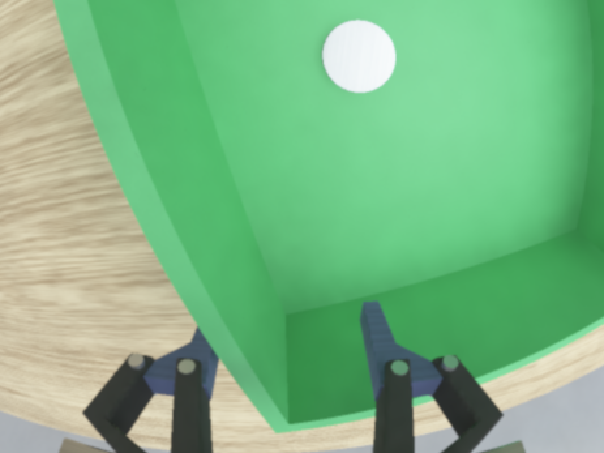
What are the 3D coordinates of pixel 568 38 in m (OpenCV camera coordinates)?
(0.117, -0.081, 0.092)

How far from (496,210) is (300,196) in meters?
0.092

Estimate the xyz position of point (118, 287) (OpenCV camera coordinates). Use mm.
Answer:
(-94, 32, 147)

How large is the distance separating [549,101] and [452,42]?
0.057 m

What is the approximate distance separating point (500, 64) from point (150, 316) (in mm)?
202

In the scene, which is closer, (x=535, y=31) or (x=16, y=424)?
(x=535, y=31)

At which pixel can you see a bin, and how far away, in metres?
[368,180], 0.123 metres

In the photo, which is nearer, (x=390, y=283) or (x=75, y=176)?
(x=75, y=176)

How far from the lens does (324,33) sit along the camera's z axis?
3.73 inches

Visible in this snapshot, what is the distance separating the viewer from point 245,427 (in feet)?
0.744

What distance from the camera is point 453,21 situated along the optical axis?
9.2 cm

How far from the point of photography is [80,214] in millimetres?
125

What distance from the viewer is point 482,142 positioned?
117 millimetres

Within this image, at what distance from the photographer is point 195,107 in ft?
0.295

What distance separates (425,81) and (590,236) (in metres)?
0.133

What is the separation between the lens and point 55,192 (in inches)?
4.66

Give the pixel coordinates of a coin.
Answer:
(358,56)

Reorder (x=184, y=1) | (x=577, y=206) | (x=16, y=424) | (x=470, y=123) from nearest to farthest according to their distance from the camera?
(x=184, y=1)
(x=470, y=123)
(x=577, y=206)
(x=16, y=424)

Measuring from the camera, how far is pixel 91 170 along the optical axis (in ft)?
0.378
